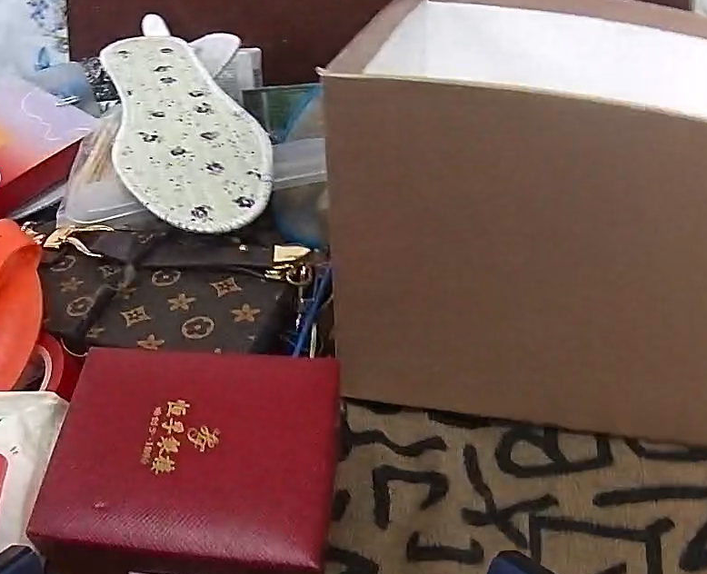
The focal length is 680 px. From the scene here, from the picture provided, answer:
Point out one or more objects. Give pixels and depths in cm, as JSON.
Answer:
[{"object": "open cardboard box", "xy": [658, 237], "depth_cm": 18.0}, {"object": "patterned insole", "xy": [190, 147], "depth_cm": 31.4}, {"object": "monogram brown pouch", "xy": [176, 310], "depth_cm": 24.7}, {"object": "dark red case", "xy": [190, 460], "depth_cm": 17.1}]

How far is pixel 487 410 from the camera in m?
0.231

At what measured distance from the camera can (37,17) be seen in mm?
532

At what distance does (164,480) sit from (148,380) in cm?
3.6

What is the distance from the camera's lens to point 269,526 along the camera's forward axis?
0.159 m

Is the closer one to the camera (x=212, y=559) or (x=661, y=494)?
(x=212, y=559)

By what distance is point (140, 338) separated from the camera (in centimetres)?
23.6

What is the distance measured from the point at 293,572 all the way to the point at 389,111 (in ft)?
0.402

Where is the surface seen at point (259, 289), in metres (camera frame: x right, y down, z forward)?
(-0.035, 0.001, 0.254)

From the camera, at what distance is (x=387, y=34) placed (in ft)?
0.864

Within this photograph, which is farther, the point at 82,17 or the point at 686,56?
the point at 82,17

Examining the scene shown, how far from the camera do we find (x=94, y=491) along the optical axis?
166 millimetres

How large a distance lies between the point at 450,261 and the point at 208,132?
174 millimetres

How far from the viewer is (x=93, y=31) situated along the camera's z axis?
52.9 cm

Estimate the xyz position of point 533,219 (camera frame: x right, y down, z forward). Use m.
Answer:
(0.051, -0.020, 0.188)

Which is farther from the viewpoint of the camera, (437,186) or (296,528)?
(437,186)

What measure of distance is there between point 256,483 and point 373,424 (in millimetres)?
74

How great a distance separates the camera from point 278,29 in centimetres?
48.5
